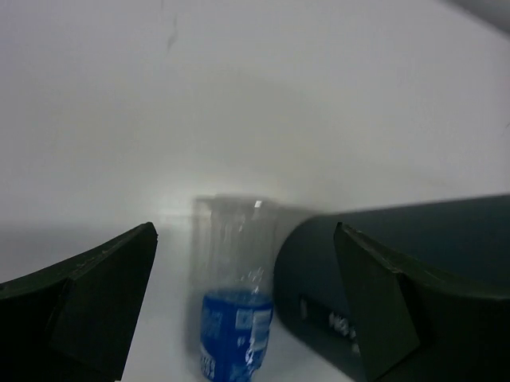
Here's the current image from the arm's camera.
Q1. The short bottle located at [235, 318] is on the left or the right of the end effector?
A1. left

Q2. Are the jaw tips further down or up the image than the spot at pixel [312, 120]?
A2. down

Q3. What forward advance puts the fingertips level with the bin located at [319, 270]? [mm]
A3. 42

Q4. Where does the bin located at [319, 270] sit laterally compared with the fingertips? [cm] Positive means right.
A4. +6.1

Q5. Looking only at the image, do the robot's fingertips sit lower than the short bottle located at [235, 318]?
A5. no

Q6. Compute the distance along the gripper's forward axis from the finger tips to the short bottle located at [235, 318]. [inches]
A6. 0.3

